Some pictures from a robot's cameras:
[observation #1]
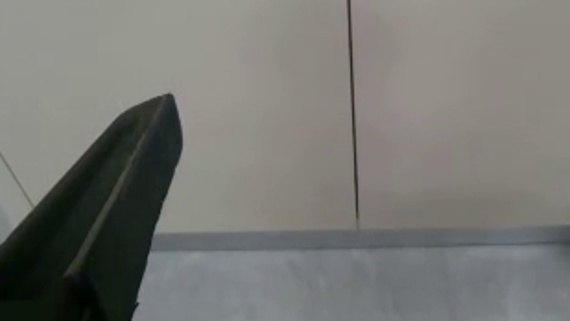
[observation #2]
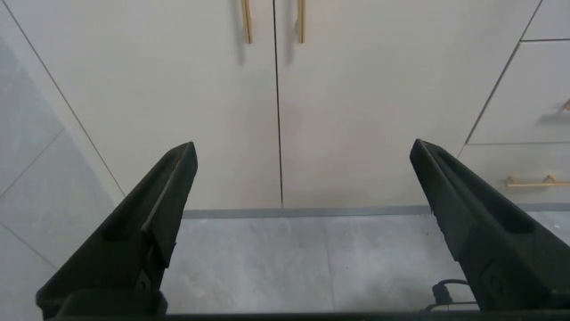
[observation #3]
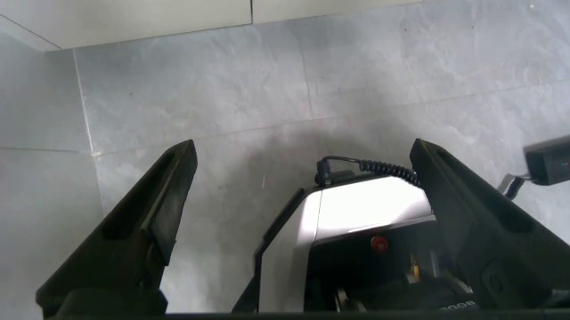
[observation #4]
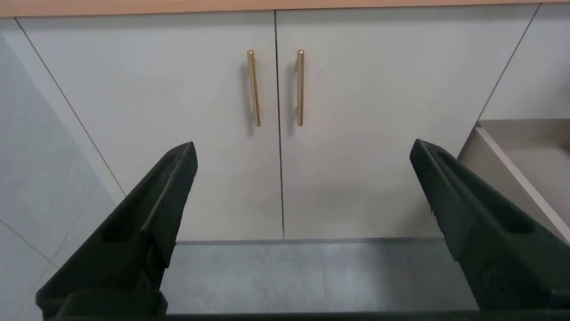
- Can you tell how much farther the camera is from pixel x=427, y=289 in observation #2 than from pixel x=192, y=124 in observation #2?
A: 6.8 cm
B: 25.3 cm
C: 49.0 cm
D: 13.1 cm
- D: 13.1 cm
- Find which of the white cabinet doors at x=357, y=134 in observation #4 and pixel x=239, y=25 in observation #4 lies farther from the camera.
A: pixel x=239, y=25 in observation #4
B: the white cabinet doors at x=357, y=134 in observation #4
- B: the white cabinet doors at x=357, y=134 in observation #4
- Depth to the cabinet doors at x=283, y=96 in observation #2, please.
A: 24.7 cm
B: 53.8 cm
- B: 53.8 cm
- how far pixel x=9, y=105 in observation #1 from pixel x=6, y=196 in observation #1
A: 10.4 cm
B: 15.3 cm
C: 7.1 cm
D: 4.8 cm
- B: 15.3 cm
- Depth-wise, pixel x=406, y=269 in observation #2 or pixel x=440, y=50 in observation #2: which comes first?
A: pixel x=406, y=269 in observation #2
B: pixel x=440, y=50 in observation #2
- B: pixel x=440, y=50 in observation #2
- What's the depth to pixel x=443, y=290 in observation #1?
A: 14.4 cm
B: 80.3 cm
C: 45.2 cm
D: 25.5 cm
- B: 80.3 cm
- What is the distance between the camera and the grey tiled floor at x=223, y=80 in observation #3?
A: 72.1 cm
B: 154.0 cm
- A: 72.1 cm
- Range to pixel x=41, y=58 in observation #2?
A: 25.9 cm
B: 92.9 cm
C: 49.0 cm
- C: 49.0 cm
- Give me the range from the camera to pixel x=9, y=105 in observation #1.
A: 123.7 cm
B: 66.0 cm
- B: 66.0 cm
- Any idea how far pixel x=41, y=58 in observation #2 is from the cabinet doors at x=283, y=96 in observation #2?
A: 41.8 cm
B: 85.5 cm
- A: 41.8 cm
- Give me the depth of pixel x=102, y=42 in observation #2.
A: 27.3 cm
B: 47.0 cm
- B: 47.0 cm
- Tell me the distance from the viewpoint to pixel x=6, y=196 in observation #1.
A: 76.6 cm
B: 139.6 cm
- A: 76.6 cm
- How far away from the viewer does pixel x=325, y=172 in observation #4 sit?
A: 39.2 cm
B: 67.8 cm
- B: 67.8 cm
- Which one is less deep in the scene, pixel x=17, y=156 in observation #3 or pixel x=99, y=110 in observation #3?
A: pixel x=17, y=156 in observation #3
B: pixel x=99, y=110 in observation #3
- A: pixel x=17, y=156 in observation #3
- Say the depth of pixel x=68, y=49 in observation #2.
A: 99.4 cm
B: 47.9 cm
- B: 47.9 cm
